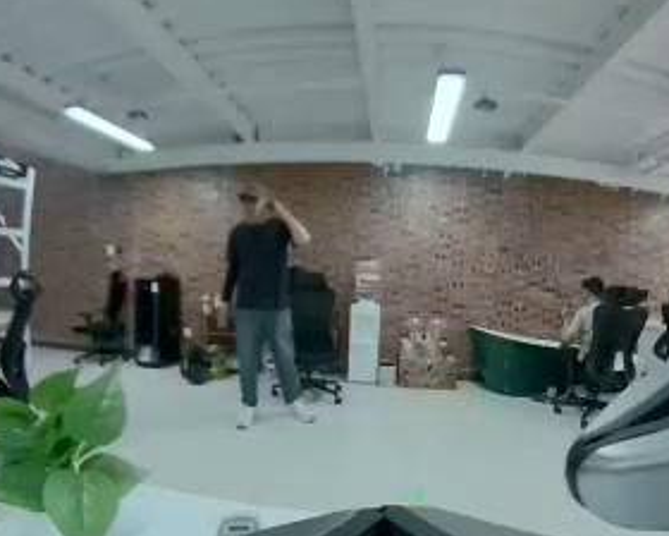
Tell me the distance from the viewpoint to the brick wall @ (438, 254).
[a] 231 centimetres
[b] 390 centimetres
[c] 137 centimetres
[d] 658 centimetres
[b] 390 centimetres
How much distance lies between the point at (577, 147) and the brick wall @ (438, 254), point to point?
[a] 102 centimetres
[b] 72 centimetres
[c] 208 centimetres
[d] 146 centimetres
[c] 208 centimetres
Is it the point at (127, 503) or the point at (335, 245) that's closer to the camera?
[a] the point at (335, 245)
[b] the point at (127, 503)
[b] the point at (127, 503)
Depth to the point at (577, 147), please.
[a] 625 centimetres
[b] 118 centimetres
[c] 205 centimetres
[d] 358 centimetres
[d] 358 centimetres
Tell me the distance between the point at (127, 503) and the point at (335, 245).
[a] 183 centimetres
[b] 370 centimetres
[b] 370 centimetres
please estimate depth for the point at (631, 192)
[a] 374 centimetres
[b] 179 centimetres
[a] 374 centimetres
